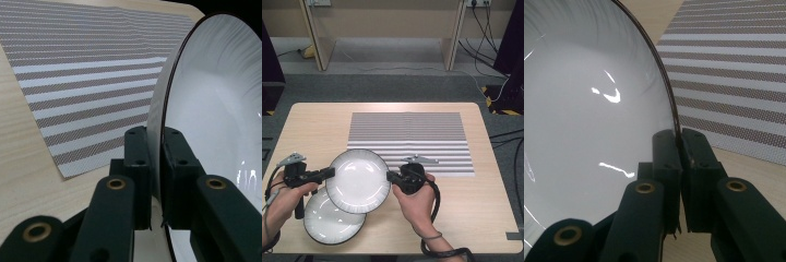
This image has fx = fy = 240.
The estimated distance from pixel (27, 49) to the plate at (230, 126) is 10 inches.
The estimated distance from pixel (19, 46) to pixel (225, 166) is 11 inches.
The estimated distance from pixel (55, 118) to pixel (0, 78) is 3 inches.
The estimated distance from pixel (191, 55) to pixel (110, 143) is 5 inches.
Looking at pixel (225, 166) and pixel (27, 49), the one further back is pixel (27, 49).
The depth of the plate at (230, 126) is 8 inches.
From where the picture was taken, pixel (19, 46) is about 12 inches away.
